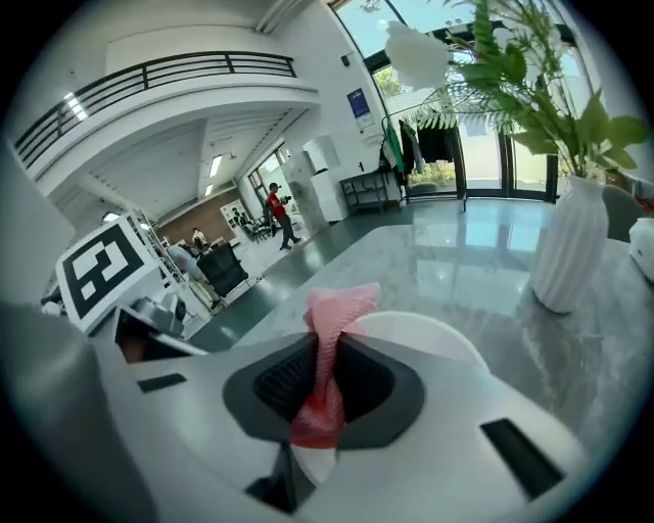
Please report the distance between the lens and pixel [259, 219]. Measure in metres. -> 5.02m.
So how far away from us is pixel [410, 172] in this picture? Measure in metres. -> 1.88m.
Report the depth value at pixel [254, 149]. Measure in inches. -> 150in.
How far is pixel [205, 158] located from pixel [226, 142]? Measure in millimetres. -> 587mm.
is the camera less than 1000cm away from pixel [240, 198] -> Yes.
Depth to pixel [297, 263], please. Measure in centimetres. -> 212cm.
